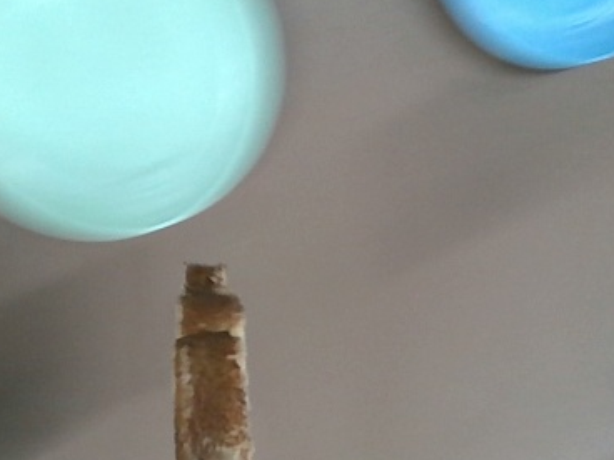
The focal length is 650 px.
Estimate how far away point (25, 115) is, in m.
0.394
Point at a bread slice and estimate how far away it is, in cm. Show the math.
Pixel: (212, 415)
Endpoints: (174, 405), (248, 400)
Apparent size = √((248 − 174)² + (405 − 400)²) = 74 px
Actual size ≈ 1.7 cm
Depth = focal length × actual size ÷ apparent size = 650 × 1.7 ÷ 74 = 14.9 cm
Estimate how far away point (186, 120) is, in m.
0.410
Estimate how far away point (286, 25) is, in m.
0.403
